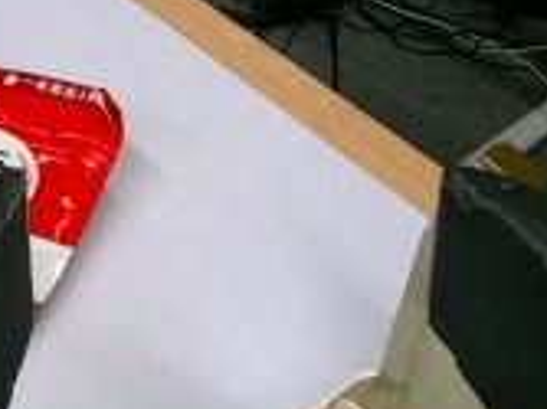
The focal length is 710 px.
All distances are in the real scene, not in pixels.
[INFO] d(the spot at <139, 63>, the spot at <456, 60>): 1.561 m
[INFO] d(the spot at <339, 368>, the spot at <381, 400>): 0.069 m
[INFO] d(the spot at <463, 312>, the spot at <129, 247>): 0.306 m
